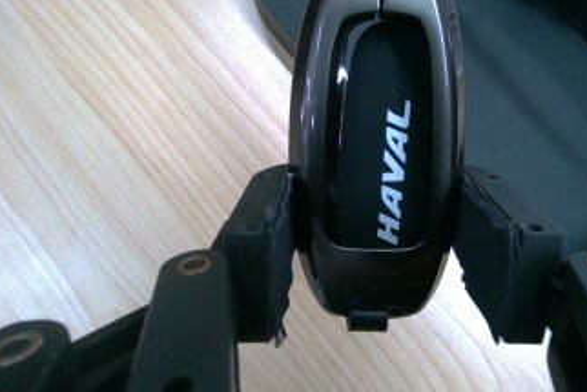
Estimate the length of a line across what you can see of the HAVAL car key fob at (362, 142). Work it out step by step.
True span ≈ 3.9 cm
Edge pixels: (290, 142), (460, 142)
Span in the image = 460 − 290 = 170 px
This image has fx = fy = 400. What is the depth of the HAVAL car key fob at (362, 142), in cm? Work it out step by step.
Distance from the camera = focal length × true span / span in the image = 400 × 3.9 / 170 = 9.2 cm
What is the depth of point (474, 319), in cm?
21.6
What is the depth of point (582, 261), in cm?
6.6
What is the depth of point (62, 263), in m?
0.213
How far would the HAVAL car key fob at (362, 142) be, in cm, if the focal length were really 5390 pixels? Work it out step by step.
Distance from the camera = focal length × true span / span in the image = 5390 × 3.9 / 170 = 123.7 cm
